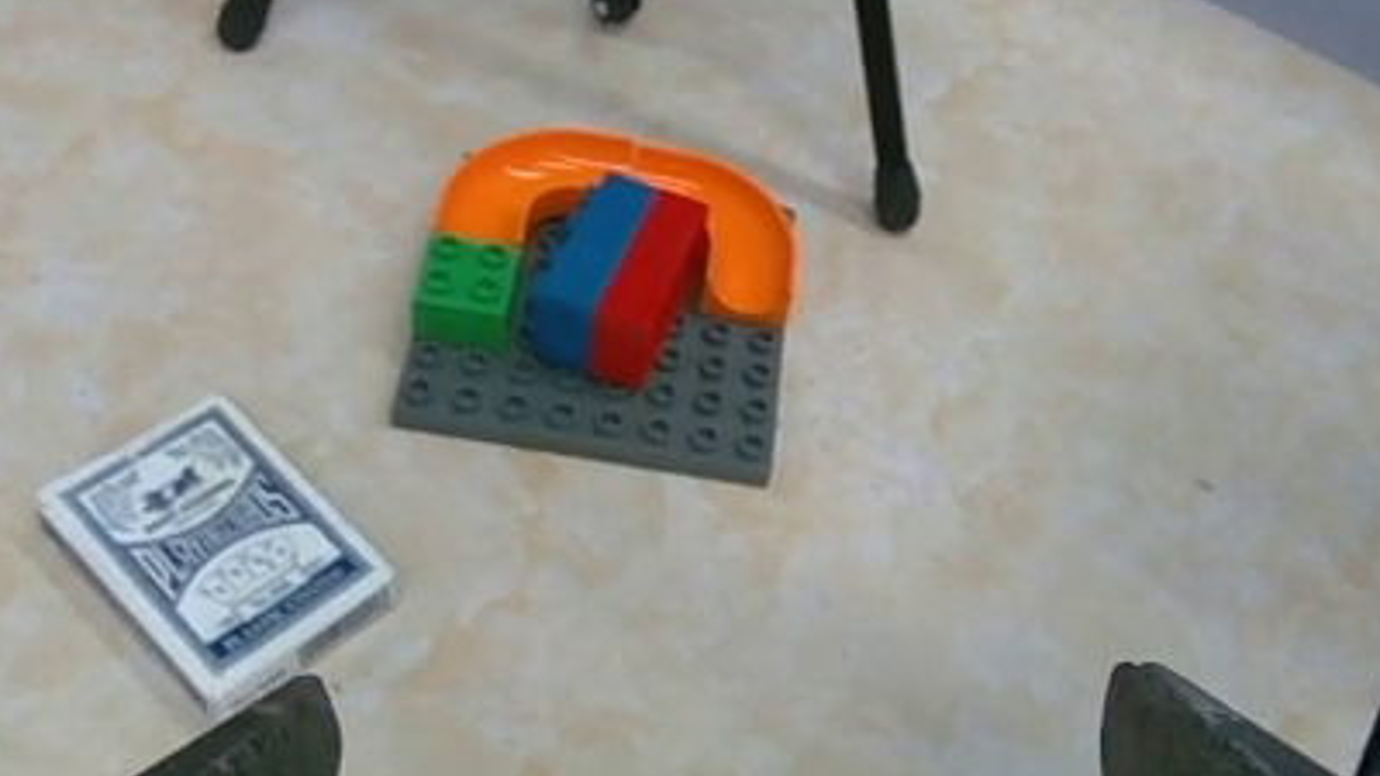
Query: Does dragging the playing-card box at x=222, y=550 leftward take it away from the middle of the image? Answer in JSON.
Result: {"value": "yes"}
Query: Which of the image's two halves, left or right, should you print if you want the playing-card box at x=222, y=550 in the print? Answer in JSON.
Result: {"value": "left"}
